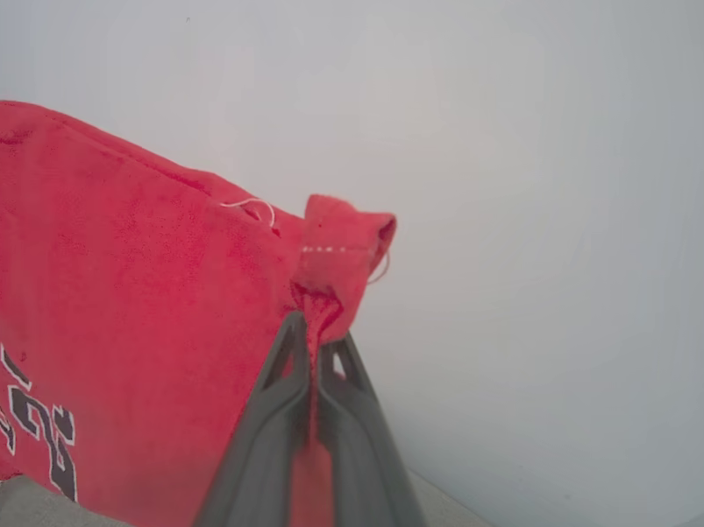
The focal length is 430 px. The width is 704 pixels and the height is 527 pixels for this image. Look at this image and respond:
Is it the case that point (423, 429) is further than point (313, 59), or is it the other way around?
point (423, 429)

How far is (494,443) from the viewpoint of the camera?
570 mm

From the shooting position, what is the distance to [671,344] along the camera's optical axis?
15.93 inches

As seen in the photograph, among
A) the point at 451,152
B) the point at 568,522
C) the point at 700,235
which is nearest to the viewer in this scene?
the point at 700,235

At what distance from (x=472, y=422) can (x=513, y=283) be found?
220 millimetres

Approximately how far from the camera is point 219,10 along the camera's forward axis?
50.3cm

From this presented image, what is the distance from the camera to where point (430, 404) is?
603 mm

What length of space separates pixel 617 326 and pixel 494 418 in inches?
7.84

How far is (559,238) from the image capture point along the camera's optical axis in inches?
16.46

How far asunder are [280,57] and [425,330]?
0.365 meters

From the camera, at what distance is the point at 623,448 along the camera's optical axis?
18.63 inches

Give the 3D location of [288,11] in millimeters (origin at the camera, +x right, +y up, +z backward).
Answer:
(-67, 265, -459)

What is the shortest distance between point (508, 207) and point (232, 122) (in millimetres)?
363

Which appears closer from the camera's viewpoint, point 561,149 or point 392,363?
point 561,149

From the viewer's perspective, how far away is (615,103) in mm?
351

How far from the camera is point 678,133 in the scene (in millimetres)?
339

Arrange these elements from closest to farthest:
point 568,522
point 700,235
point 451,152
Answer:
1. point 700,235
2. point 451,152
3. point 568,522

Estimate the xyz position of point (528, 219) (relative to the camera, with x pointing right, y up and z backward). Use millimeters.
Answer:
(165, 41, -425)

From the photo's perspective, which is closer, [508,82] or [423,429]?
[508,82]

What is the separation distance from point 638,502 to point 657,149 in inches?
15.44

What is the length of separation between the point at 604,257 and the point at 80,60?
595 mm

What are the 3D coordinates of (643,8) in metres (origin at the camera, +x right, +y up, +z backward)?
(0.202, 0.178, -0.319)

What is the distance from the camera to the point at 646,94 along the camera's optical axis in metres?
0.339
